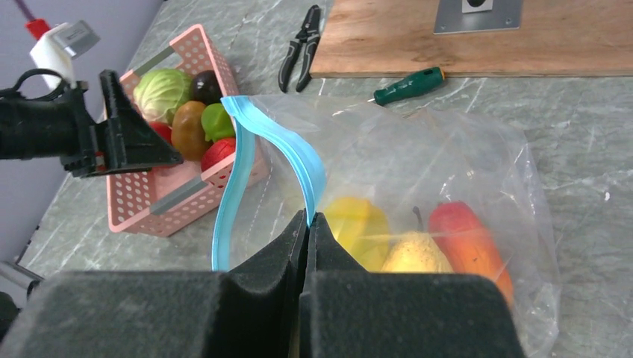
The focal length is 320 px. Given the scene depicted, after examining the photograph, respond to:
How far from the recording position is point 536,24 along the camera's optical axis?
0.379m

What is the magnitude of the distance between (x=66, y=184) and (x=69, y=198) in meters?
0.043

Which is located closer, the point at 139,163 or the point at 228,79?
the point at 139,163

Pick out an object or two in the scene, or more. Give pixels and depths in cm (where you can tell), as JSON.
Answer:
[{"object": "zip-top bag", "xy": [433, 156], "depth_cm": 35.0}, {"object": "zipper", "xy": [278, 145]}]

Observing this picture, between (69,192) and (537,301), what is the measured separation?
2.501 feet

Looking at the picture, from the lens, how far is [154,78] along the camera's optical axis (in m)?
0.502

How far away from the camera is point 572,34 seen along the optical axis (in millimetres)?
359

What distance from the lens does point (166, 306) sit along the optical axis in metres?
0.031

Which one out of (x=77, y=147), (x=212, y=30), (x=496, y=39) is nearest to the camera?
(x=77, y=147)

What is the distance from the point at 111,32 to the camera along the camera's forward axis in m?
0.739

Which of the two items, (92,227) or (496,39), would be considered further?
(92,227)

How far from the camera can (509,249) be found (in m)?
0.294

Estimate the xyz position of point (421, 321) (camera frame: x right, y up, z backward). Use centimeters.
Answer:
(0.9, -1.3, -3.0)

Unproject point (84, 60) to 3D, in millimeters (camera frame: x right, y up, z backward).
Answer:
(-519, 255, -700)

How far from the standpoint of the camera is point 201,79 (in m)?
0.498

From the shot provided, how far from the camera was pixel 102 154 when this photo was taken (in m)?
0.331

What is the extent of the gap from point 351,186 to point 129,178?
34.3cm

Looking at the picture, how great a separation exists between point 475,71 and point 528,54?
0.058m
